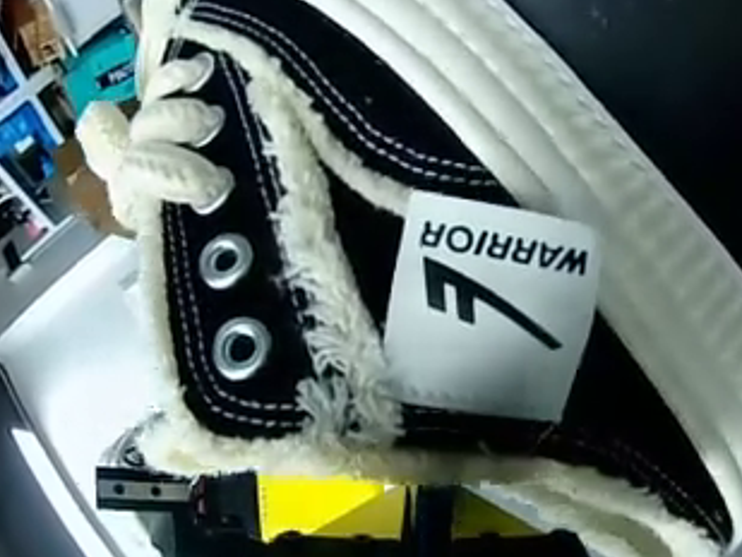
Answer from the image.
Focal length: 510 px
Estimate the white label's real width, not how big it looks in the image. [m] Leave out the unit. 0.033
Tell me the distance from the viewpoint to the white label. [m] Leave out the unit. 0.083
